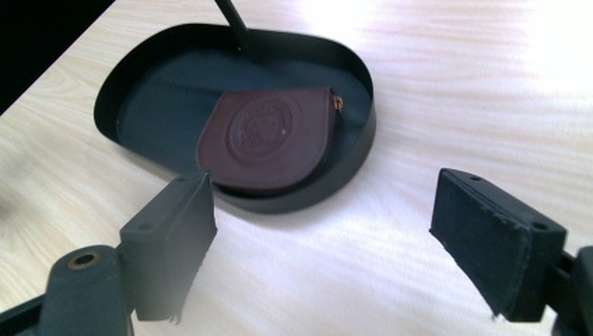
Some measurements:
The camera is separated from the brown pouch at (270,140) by twenty-two centimetres.
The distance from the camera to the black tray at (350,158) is twenty centimetres.
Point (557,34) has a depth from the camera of twenty-two centimetres.
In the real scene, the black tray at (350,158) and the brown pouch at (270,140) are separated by six centimetres, point to point.
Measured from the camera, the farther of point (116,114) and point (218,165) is point (116,114).
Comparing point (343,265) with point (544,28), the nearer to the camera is point (343,265).
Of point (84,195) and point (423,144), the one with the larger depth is point (84,195).
